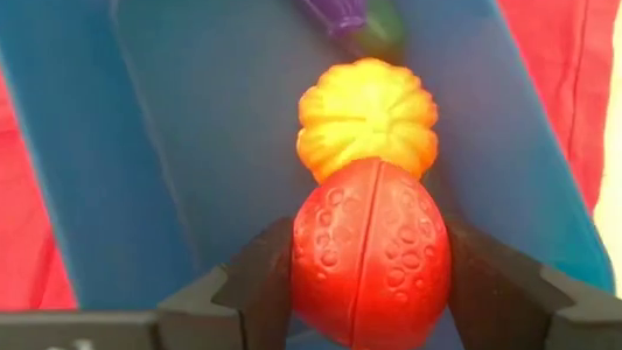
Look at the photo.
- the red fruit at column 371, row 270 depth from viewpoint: 9 centimetres
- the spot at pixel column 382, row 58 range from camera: 15 centimetres
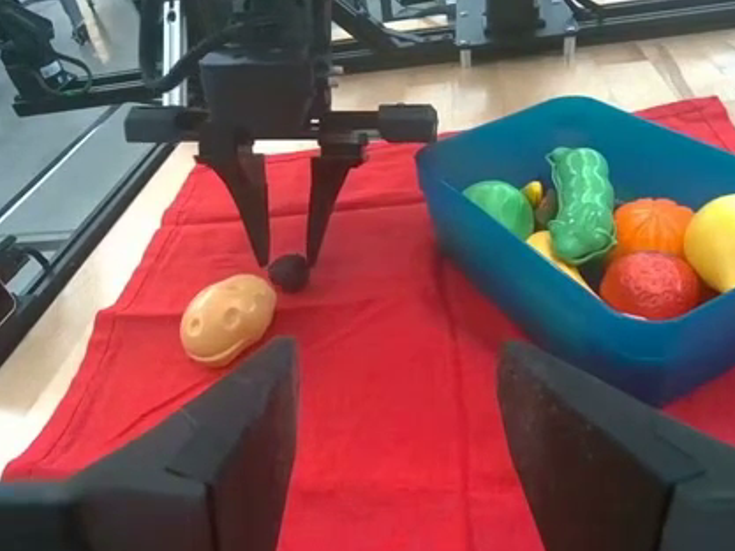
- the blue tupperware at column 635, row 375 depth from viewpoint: 24 centimetres
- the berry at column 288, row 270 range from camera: 36 centimetres
